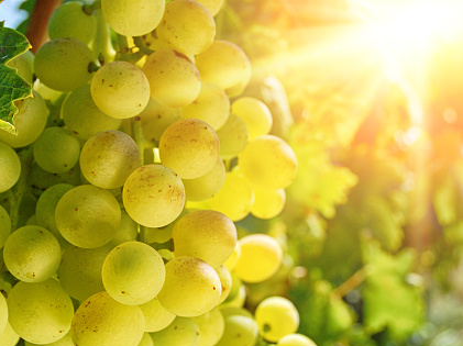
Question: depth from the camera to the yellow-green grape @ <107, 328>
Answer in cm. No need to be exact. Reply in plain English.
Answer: I'd estimate 18 centimetres.

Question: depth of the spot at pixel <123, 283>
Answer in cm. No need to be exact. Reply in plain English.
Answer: I'd estimate 18 centimetres.

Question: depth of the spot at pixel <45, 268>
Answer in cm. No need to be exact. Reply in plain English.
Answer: I'd estimate 19 centimetres.

